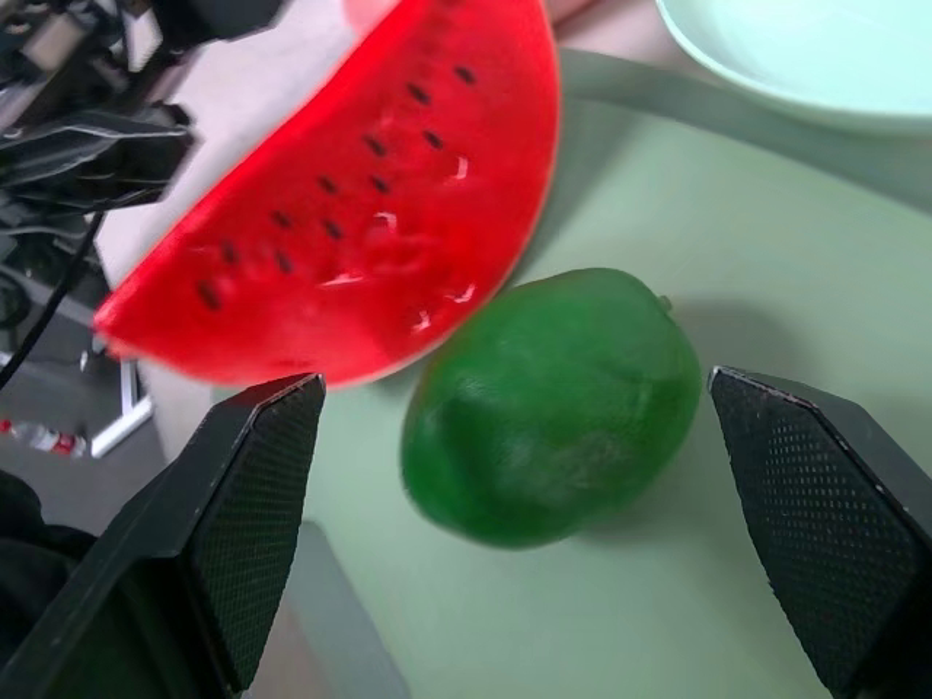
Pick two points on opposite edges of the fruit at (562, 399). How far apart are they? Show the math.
Physical size: about 6.8 cm
Edge pixels: (405, 488), (684, 332)
Size in pixels = sqrt((684 - 405)^2 + (488 - 332)^2) = 320 px
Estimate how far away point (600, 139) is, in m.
0.20
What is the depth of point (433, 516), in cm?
12.1
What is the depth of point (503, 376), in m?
0.12
